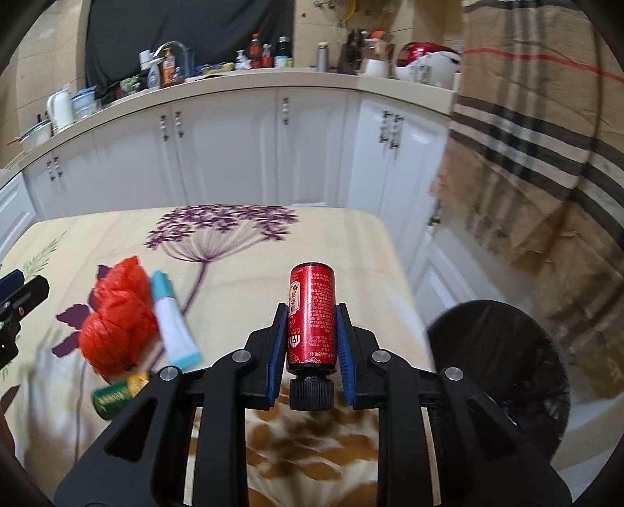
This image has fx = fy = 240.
the black cap near x=311, y=394 distance from lens (m) = 0.088
distance from camera to the black trash bin (m) = 0.254
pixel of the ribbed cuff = Not in view
the point at x=146, y=79 or the point at x=445, y=263 farther away = point at x=146, y=79
